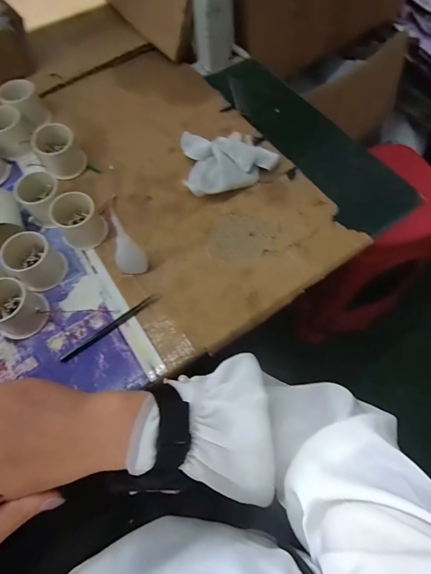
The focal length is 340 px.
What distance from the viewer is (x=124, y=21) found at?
2.080 ft

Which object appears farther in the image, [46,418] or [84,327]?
[84,327]

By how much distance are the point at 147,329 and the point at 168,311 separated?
0.031 metres

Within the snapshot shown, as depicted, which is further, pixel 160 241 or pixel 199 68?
pixel 199 68

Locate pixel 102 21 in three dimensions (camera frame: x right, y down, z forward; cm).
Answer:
(-20.8, -49.3, 61.0)

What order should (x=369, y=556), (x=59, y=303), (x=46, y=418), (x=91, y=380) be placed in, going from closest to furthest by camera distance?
1. (x=369, y=556)
2. (x=46, y=418)
3. (x=91, y=380)
4. (x=59, y=303)

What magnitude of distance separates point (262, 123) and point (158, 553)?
1.779 ft

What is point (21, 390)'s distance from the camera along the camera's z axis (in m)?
0.250

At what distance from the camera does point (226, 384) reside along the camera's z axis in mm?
281

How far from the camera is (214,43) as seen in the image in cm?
54.2

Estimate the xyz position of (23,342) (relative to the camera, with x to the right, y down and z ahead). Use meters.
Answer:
(-0.216, 0.062, 0.382)

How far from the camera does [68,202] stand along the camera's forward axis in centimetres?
41.7

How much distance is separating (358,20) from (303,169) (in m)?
0.392

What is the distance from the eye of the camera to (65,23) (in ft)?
1.845

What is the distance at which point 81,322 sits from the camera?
39.1cm

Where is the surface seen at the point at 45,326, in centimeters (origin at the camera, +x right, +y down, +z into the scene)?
(-19.4, 4.5, 38.8)

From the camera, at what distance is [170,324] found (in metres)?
0.385

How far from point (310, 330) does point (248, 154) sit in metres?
0.682

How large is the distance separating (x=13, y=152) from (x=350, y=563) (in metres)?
0.569

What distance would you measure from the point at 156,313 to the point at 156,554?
221 millimetres

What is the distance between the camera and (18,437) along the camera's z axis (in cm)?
23.4

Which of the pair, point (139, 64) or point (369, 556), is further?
point (139, 64)

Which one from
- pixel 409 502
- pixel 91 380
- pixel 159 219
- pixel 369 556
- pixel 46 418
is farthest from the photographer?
pixel 159 219
